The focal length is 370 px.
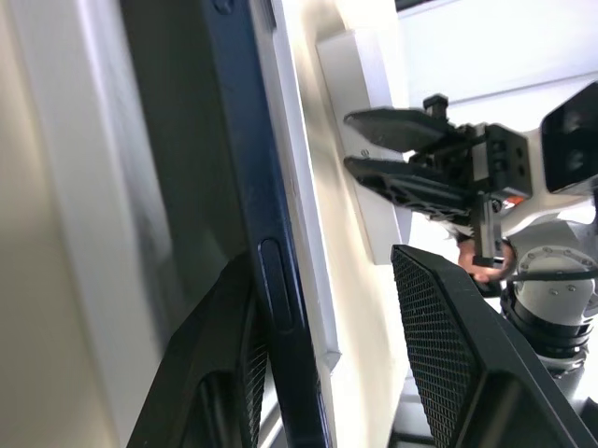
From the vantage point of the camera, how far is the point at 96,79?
0.279 feet

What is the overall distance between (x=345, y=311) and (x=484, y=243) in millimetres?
126

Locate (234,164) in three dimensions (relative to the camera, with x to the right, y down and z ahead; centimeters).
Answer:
(-1.3, -1.2, 7.2)

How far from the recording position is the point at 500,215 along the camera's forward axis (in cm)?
19.6

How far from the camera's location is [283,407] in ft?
0.253

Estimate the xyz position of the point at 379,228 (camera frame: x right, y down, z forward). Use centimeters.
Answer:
(7.2, 0.3, 33.0)

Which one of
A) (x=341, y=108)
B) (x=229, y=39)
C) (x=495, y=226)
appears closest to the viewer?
(x=229, y=39)

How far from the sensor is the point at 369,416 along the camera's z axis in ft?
1.028

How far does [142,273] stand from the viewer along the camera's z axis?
0.090 metres

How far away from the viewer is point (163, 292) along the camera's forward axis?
0.304 feet

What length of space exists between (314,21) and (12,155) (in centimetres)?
24.2

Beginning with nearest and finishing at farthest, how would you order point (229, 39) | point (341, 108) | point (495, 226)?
point (229, 39), point (495, 226), point (341, 108)

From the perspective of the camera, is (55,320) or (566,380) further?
(566,380)

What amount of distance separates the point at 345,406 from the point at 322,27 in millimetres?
287

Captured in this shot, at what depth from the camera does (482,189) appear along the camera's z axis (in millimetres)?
187

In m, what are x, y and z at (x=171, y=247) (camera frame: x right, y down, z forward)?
(-0.033, 0.006, 0.094)

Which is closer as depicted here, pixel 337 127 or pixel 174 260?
pixel 174 260

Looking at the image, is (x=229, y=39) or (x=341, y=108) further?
(x=341, y=108)

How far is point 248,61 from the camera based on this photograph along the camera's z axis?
0.072 m

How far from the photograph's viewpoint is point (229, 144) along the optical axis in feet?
0.239

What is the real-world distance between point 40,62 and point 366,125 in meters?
0.147

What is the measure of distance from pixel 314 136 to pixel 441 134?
0.275 ft

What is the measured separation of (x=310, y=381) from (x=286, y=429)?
1.4 cm
